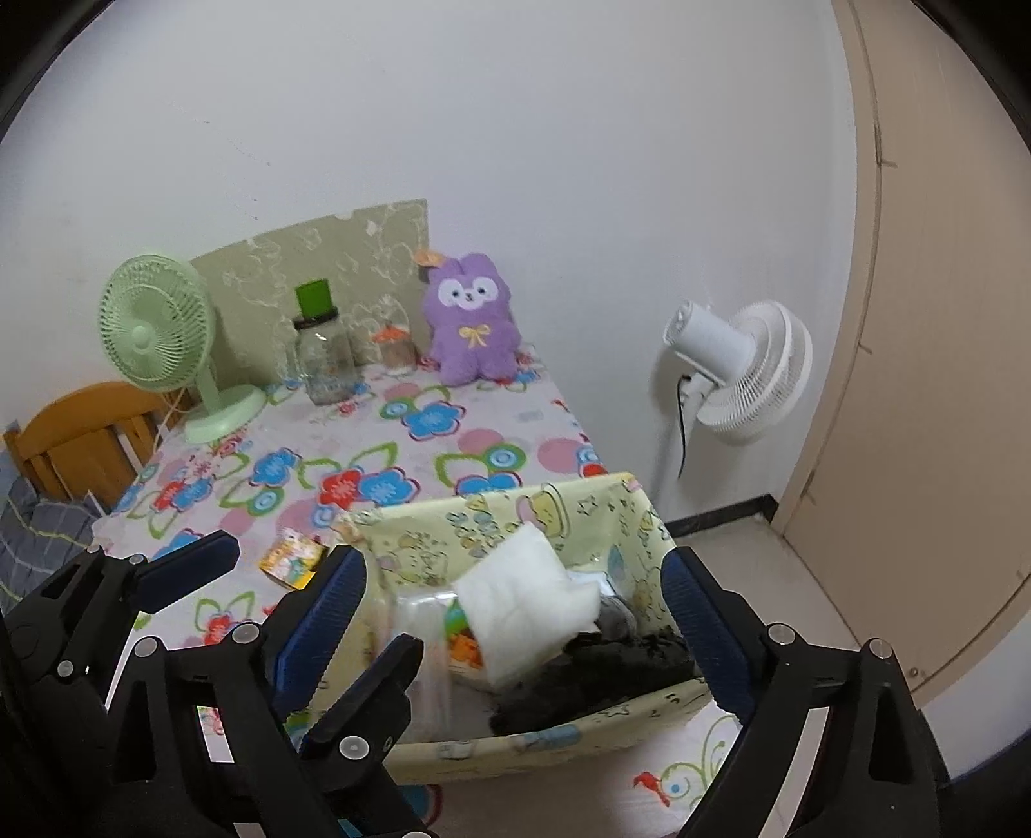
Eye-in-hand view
(1) If the purple plush toy is to end up where the white floor fan is now, must it go right or left in the camera view?
Solution: right
(2) Does the purple plush toy sit sideways between the white floor fan and the image's left edge?
Solution: yes
